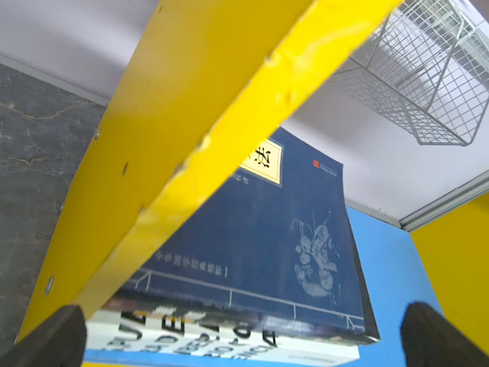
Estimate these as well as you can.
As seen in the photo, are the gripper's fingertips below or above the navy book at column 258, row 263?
below
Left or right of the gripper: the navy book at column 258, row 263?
right
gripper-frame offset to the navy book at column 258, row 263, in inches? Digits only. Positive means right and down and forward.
(0.6, 2.7, 3.5)
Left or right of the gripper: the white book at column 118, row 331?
left
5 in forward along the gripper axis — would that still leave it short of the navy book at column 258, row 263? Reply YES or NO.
NO
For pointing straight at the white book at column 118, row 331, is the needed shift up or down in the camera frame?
down
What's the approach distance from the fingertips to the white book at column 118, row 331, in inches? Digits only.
2.1
